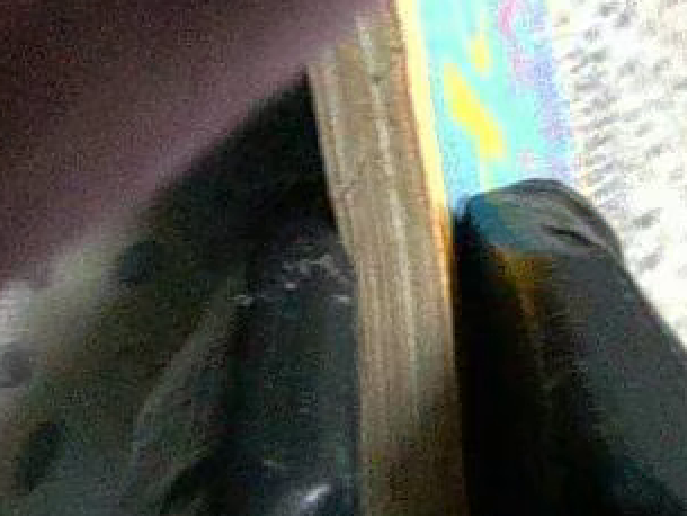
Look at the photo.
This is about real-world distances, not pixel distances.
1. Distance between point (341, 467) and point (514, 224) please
The distance is about 3.1 cm.
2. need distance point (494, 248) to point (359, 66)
They're about 2.0 cm apart.
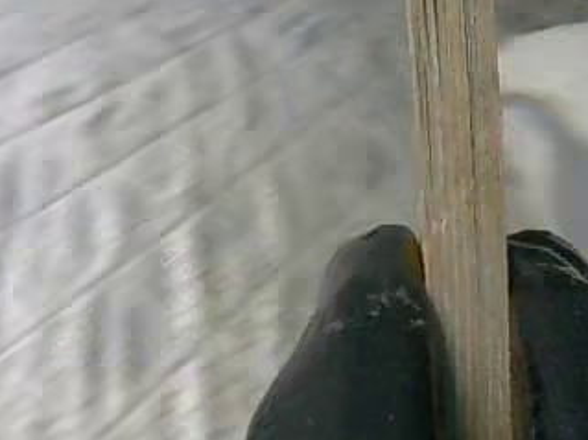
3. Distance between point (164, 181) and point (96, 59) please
The distance is about 21.6 cm.
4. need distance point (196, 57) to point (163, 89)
They're about 6.6 cm apart.
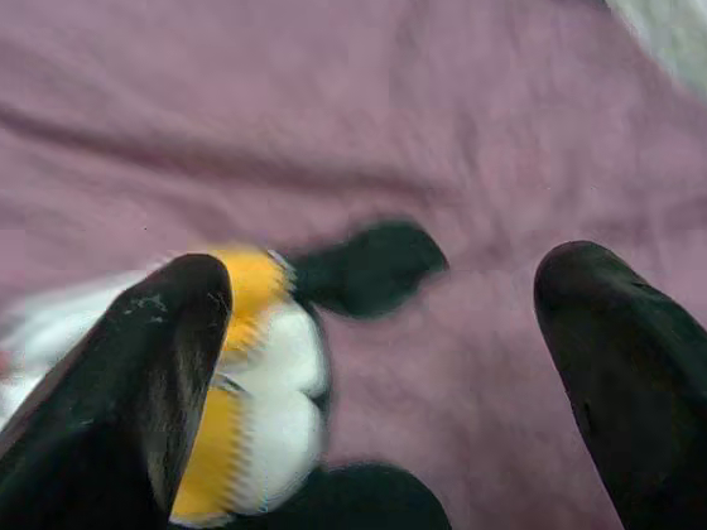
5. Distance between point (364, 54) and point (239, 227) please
The distance is about 9.5 cm.
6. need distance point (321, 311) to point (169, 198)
They're about 5.9 cm apart.
